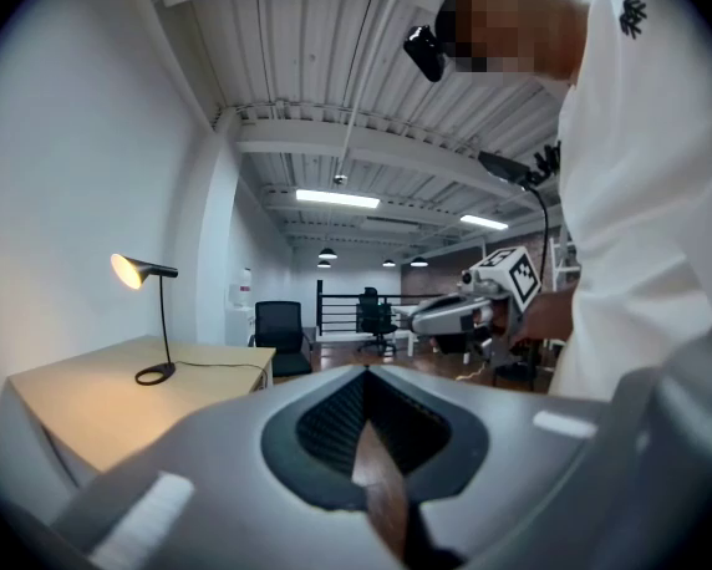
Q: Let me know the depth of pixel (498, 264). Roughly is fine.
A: 21 centimetres
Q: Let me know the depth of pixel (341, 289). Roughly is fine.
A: 465 centimetres
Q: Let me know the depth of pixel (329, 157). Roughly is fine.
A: 220 centimetres
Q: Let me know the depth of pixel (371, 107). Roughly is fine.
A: 139 centimetres
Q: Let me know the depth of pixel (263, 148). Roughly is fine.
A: 157 centimetres
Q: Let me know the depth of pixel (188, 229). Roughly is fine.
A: 118 centimetres
